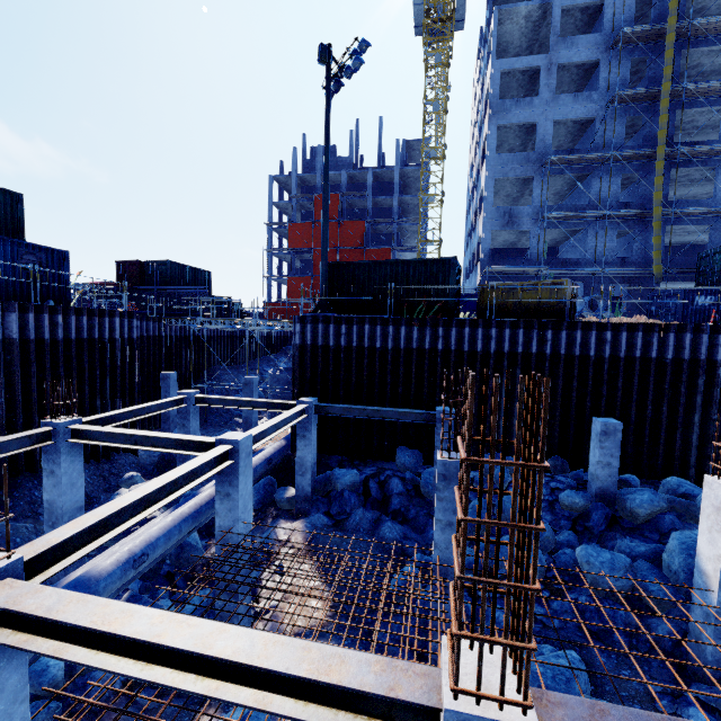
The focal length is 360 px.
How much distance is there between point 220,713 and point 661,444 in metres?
15.4

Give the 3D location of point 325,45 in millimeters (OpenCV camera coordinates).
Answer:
(-1485, -13177, 15086)

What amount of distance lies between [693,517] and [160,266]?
36.9 meters

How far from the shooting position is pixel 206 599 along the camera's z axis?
9.48 metres

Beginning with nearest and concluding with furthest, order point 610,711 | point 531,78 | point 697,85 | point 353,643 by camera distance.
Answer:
point 610,711 → point 353,643 → point 697,85 → point 531,78

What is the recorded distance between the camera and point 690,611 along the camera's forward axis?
7.78 metres

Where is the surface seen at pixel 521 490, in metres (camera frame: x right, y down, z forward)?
(1.21, 0.98, 2.71)

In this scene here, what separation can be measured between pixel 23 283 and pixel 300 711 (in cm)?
1859

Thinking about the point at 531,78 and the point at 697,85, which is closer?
the point at 697,85

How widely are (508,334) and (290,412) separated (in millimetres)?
8707

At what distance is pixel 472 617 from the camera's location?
2852mm

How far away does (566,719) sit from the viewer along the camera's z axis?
2.52 m

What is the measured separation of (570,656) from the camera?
22.7 feet

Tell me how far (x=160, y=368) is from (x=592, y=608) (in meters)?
25.2

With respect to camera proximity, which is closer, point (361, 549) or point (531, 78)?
point (361, 549)

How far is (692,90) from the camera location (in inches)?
960

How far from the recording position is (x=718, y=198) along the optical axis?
25.4 meters

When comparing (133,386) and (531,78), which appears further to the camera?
(531,78)

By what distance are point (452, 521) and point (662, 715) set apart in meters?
4.84

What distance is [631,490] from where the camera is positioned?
1095cm

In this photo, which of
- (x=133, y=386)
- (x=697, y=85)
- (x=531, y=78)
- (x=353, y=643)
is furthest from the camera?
(x=531, y=78)

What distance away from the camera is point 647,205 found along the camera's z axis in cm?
2625

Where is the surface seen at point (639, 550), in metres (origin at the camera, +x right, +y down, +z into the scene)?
(7.32, 4.98, 9.46)
